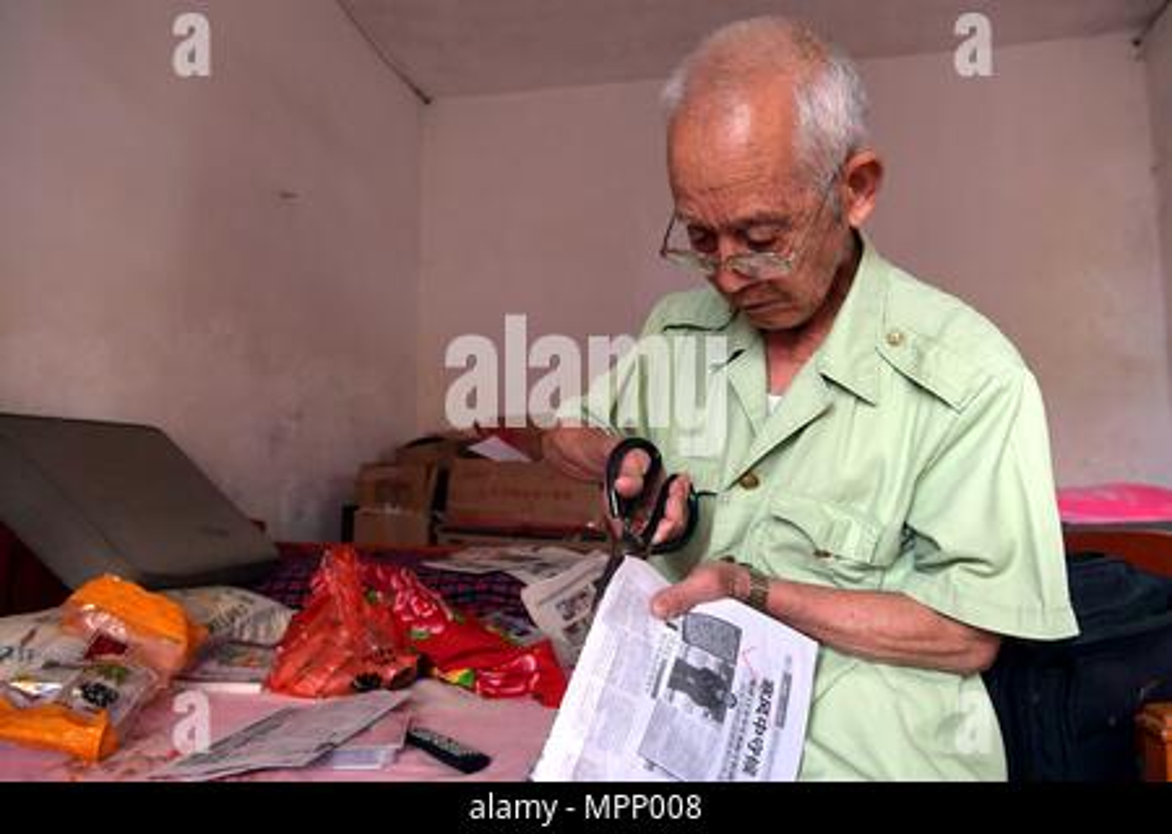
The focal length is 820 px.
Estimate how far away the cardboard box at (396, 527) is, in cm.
311.3
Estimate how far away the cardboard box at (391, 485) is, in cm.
322.3
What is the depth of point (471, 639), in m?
1.257
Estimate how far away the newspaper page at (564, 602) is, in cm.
150.9
